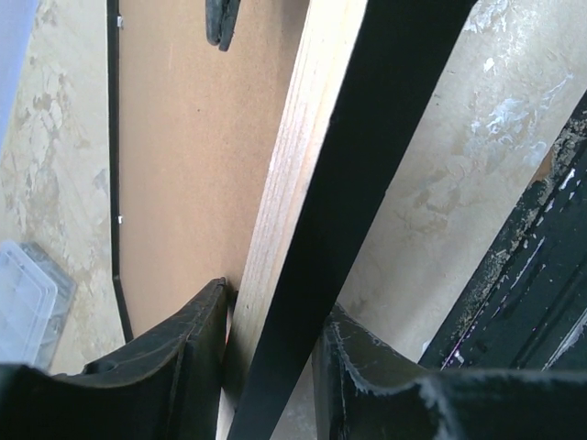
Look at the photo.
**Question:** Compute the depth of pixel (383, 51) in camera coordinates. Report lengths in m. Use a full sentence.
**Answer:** Looking through the camera, pixel (383, 51) is about 0.064 m away.

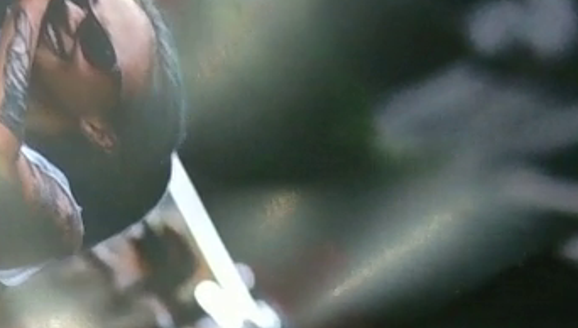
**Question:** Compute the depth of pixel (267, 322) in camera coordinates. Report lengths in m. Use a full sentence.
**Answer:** Looking through the camera, pixel (267, 322) is about 0.160 m away.

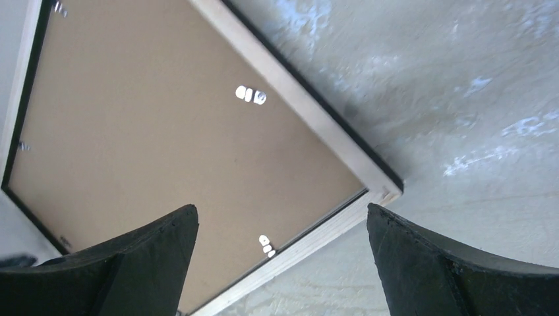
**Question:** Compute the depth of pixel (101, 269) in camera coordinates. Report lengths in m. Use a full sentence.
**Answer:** Looking through the camera, pixel (101, 269) is about 0.070 m away.

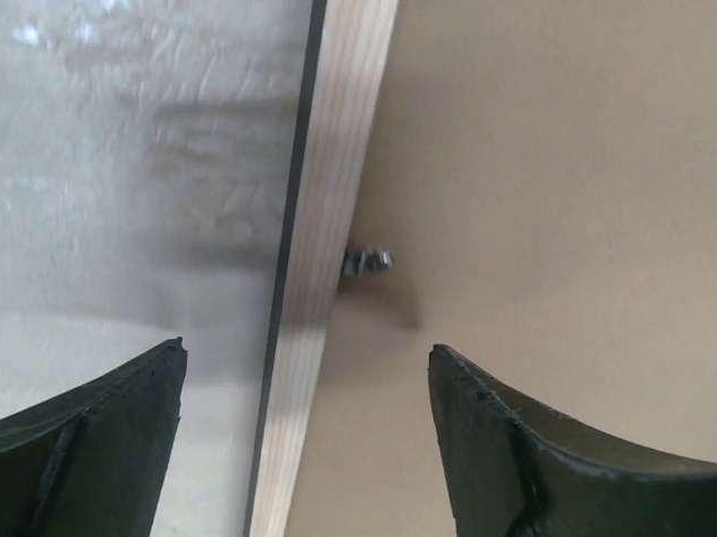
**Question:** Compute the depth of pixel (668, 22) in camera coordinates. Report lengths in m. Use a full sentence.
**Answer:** Looking through the camera, pixel (668, 22) is about 0.125 m away.

